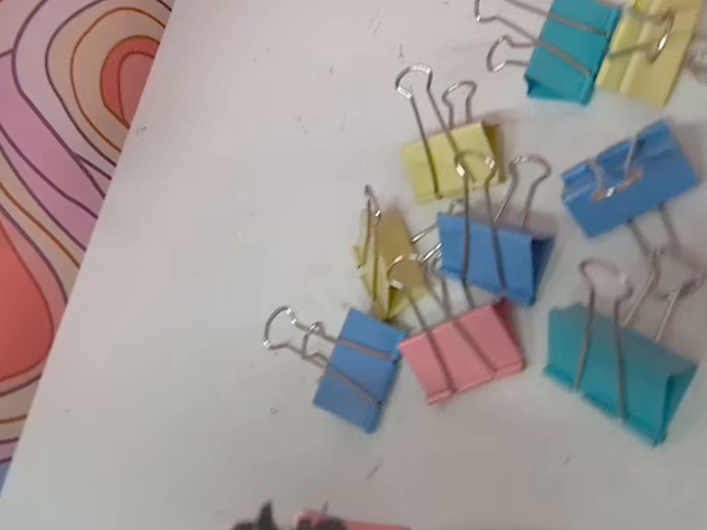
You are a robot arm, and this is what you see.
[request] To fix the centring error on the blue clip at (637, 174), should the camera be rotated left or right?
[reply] right
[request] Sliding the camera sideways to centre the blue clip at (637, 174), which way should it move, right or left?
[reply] right
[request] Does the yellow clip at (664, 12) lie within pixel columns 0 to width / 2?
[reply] no
